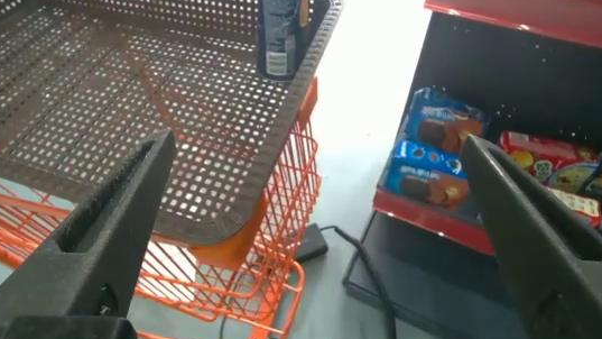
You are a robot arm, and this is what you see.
depth at point column 397, row 168: 64.7 centimeters
depth at point column 567, row 3: 34.5 centimeters
depth at point column 471, row 312: 96.8 centimeters
depth at point column 388, row 109: 154.4 centimeters
depth at point column 80, row 25: 52.5 centimeters
depth at point column 367, row 262: 102.4 centimeters
camera range to point column 587, row 207: 56.6 centimeters
3D distance between point column 388, row 109 and point column 397, row 168: 95.1 centimeters
